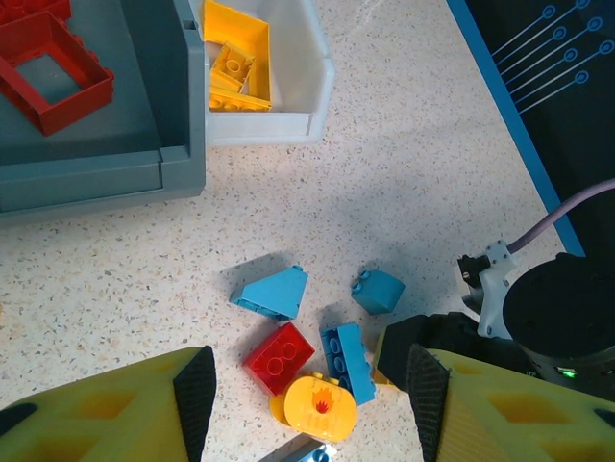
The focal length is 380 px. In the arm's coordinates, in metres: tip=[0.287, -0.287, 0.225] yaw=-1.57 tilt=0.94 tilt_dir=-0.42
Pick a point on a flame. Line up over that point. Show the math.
Flame: at (320, 406)
Going straight down, the gripper lands at: (171, 367)
Error right in the picture: about 0.105 m
Error up in the picture: about -0.026 m
Picture right, in the arm's axes = (cos(yaw), sin(yaw)) = (cos(-1.57), sin(-1.57)) = (0.001, -1.000)
Picture up, in the arm's axes = (-sin(yaw), cos(yaw)) = (1.000, 0.001)
Move = error right * picture right + error up * picture up = 0.105 * (0.001, -1.000) + (-0.026) * (1.000, 0.001) = (-0.026, -0.105) m
New position = tip + move = (0.287, -0.287) + (-0.026, -0.105) = (0.261, -0.392) m
Length of the move = sqrt((-0.026)^2 + (-0.105)^2) = 0.108 m
Lined up to begin with (within 0.02 m)? 0.108 >= 0.02, so no
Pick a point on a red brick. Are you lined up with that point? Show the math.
Red brick: at (279, 357)
Going straight down, the gripper lands at: (171, 367)
Error right in the picture: about 0.075 m
Error up in the picture: about 0.009 m
Picture right, in the arm's axes = (cos(yaw), sin(yaw)) = (cos(-1.57), sin(-1.57)) = (0.001, -1.000)
Picture up, in the arm's axes = (-sin(yaw), cos(yaw)) = (1.000, 0.001)
Move = error right * picture right + error up * picture up = 0.075 * (0.001, -1.000) + 0.009 * (1.000, 0.001) = (0.009, -0.075) m
New position = tip + move = (0.287, -0.287) + (0.009, -0.075) = (0.296, -0.362) m
Length of the move = sqrt(0.009^2 + (-0.075)^2) = 0.076 m
Lined up (within 0.02 m)? 0.076 >= 0.02, so no
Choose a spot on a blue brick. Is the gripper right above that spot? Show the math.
Blue brick: at (348, 359)
Going straight down, the gripper lands at: (171, 367)
Error right in the picture: about 0.131 m
Error up in the picture: about 0.008 m
Picture right, in the arm's axes = (cos(yaw), sin(yaw)) = (cos(-1.57), sin(-1.57)) = (0.001, -1.000)
Picture up, in the arm's axes = (-sin(yaw), cos(yaw)) = (1.000, 0.001)
Move = error right * picture right + error up * picture up = 0.131 * (0.001, -1.000) + 0.008 * (1.000, 0.001) = (0.008, -0.131) m
New position = tip + move = (0.287, -0.287) + (0.008, -0.131) = (0.295, -0.418) m
Length of the move = sqrt(0.008^2 + (-0.131)^2) = 0.131 m
Lined up (within 0.02 m)? 0.131 >= 0.02, so no
